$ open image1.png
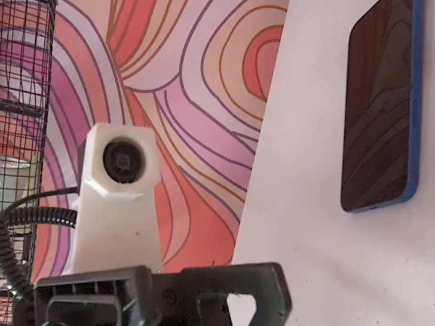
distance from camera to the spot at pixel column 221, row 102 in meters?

Its depth is about 0.594 m.

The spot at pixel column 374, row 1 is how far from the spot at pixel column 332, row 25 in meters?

Around 0.066 m, point to point.

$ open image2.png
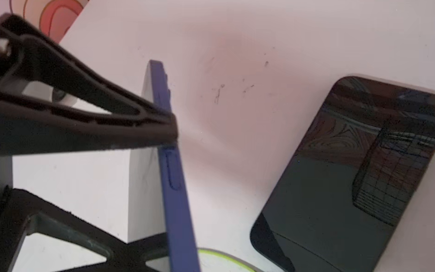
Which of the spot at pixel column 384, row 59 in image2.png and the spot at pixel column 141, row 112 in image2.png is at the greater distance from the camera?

Farther: the spot at pixel column 384, row 59 in image2.png

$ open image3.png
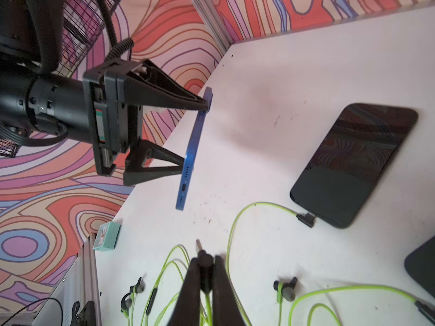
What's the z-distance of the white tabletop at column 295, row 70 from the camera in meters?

It's 0.362 m away.

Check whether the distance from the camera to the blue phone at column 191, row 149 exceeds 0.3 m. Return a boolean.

false

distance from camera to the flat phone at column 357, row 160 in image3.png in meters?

Roughly 0.225 m.

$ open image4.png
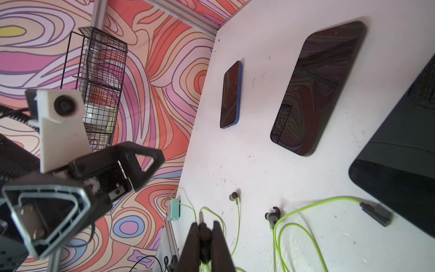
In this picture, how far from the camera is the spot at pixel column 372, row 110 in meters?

It's about 0.168 m away.

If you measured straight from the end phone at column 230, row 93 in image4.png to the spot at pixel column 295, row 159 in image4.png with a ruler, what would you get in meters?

Somewhere around 0.231 m.

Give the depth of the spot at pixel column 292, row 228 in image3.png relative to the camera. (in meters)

That's 0.238 m.

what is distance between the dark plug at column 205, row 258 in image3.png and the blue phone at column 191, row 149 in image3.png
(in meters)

Around 0.089 m, point to point.

